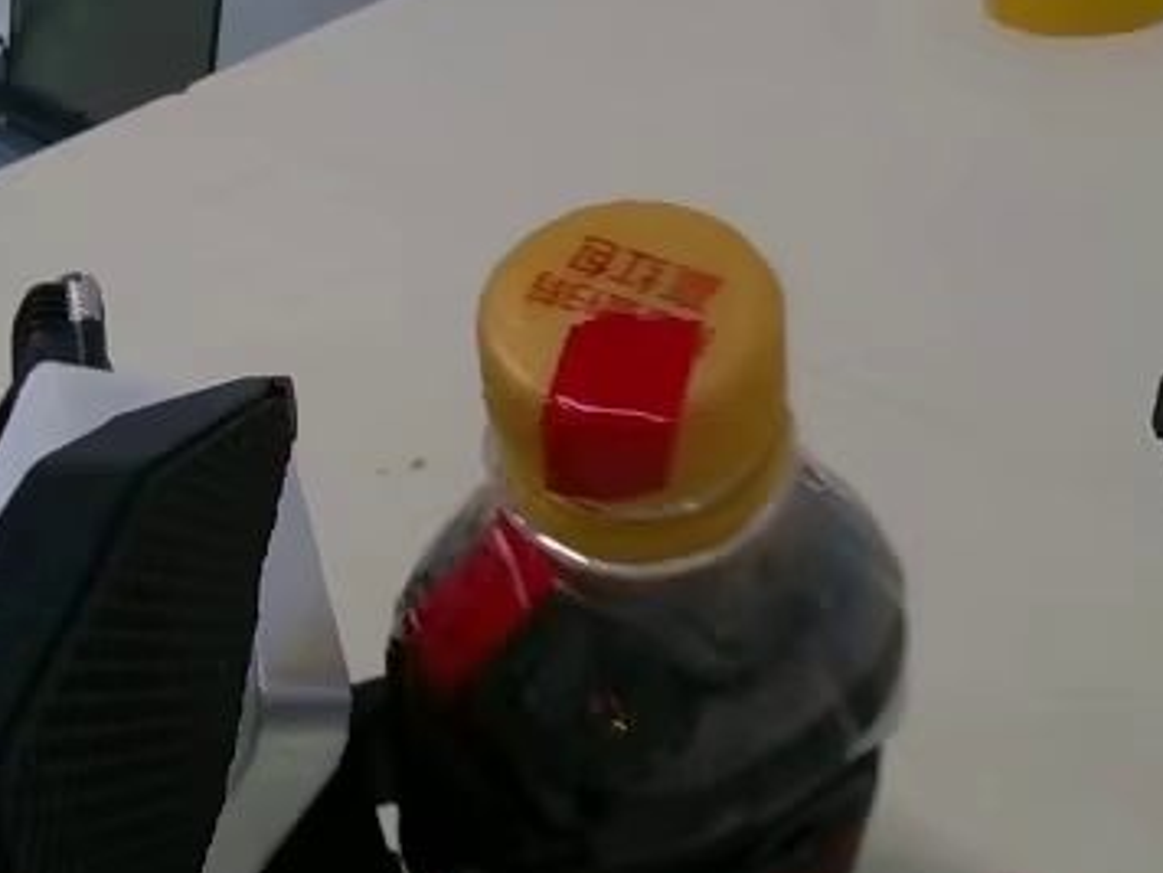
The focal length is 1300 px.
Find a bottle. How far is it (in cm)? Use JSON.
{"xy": [651, 639], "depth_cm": 13.2}
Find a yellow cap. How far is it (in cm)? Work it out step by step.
Position in the image: (635, 312)
Opposite edges: (621, 202), (648, 561)
Size in pixels = √((648 - 621)² + (561 - 202)²) = 360 px
Physical size ≈ 3.3 cm
Depth = focal length · physical size / size in pixels = 1300 · 3.3 / 360 = 11.9 cm
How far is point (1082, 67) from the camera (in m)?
0.53
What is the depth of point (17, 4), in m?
0.98
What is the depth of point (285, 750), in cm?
12.6
